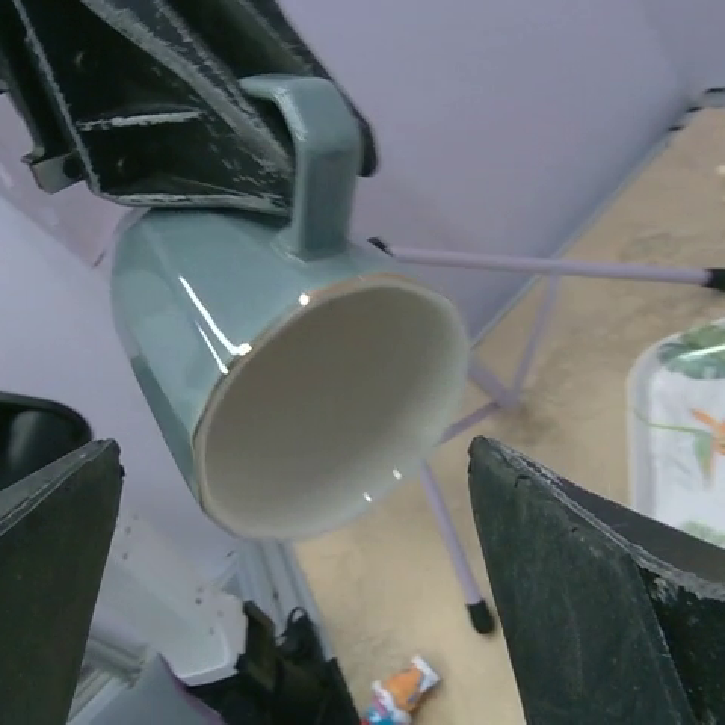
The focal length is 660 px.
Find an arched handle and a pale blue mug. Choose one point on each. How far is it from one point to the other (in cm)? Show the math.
Arched handle: at (322, 121), depth ≈ 14.3 cm
Pale blue mug: at (299, 351), depth ≈ 15.1 cm
Difference in the image plane ≈ 5.0 cm
Depth difference = 15.1 − 14.3 = 0.8 cm
Straight-line distance = √(difference in the image plane² + depth difference²) = √(5.0² + 0.8²) = 5.1 cm
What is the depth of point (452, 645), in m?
0.56
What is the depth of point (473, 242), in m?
0.80
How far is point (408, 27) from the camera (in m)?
0.69
